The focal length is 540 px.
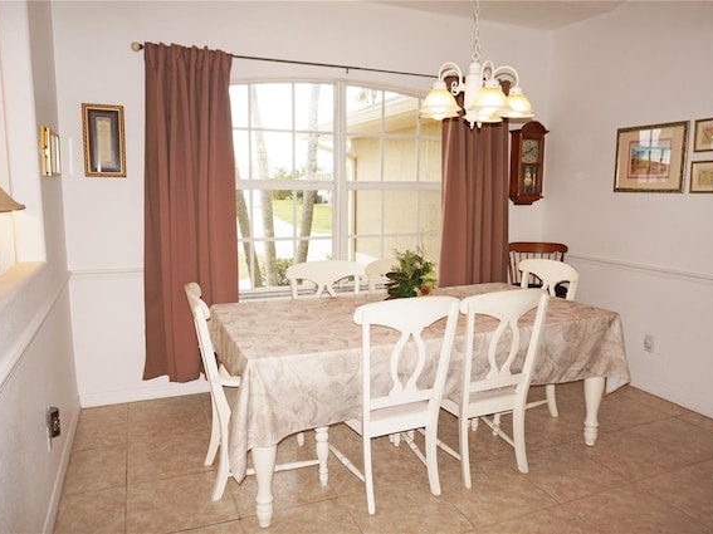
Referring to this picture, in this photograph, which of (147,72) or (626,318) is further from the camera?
(626,318)

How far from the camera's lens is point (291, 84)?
3992mm

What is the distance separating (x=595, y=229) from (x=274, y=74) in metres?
2.79

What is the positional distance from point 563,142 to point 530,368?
8.89 feet

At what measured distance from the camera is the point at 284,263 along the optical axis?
13.7 feet

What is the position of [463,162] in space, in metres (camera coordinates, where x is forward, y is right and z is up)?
(4.24, 0.85, 0.83)

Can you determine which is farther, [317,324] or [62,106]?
[62,106]

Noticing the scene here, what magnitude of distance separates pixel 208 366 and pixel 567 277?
2.31 meters

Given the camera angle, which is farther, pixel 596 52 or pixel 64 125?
pixel 596 52

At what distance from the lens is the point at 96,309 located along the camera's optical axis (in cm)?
361

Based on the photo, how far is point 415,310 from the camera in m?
2.21

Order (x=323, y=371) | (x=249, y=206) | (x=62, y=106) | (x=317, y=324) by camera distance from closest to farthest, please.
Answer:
(x=323, y=371) < (x=317, y=324) < (x=62, y=106) < (x=249, y=206)

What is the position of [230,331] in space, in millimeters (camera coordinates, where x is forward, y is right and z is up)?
(2508, -585, -299)

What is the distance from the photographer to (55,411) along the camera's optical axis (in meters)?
2.52

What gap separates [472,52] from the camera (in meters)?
4.34

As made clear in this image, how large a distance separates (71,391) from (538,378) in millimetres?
2712

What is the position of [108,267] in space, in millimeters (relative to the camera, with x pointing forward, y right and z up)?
(3595, -1644, 0)

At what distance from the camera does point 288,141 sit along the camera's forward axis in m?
4.04

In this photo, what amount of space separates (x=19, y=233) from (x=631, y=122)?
13.2ft

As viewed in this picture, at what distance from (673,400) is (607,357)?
1276 mm

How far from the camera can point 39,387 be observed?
7.55 feet

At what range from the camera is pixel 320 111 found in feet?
13.5

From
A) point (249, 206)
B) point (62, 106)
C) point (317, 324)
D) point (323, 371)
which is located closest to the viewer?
point (323, 371)
